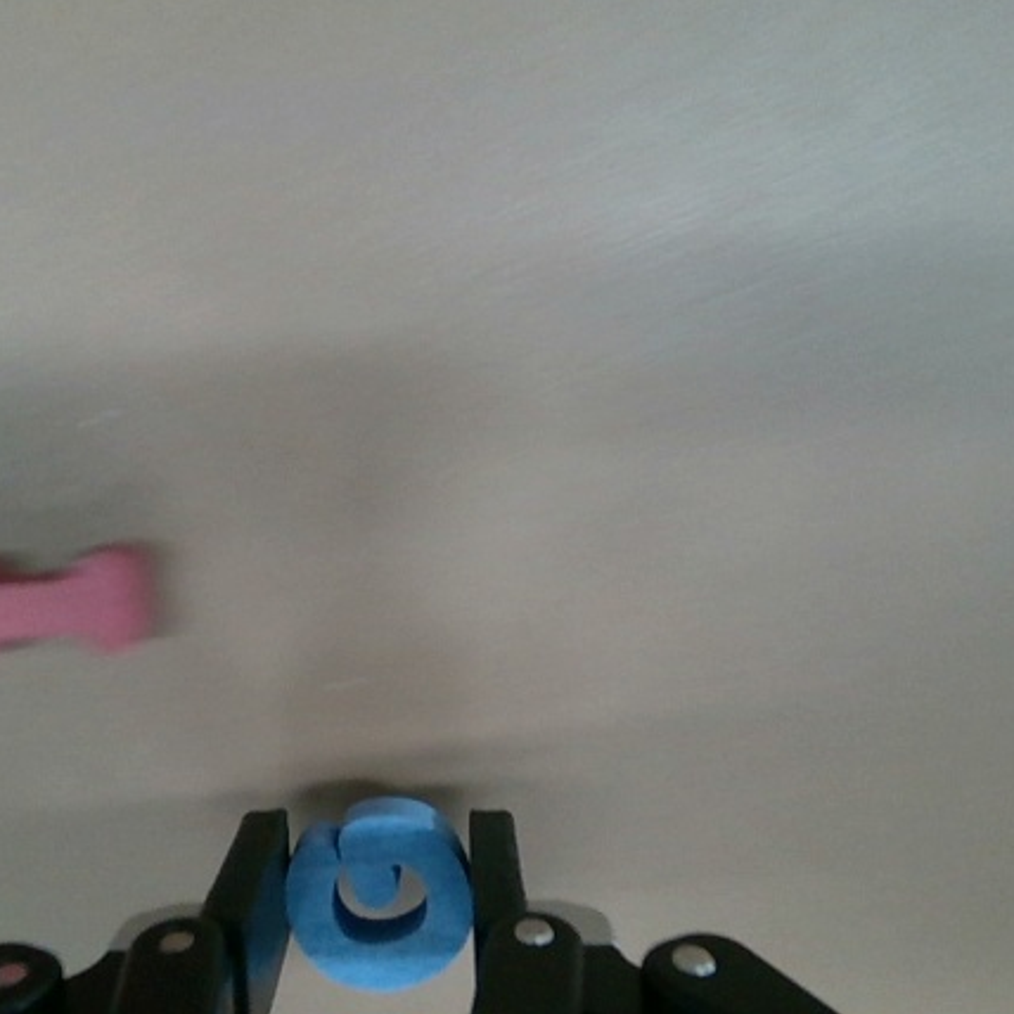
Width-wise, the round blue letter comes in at 3.1 centimetres.
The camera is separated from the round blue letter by 14.9 centimetres.
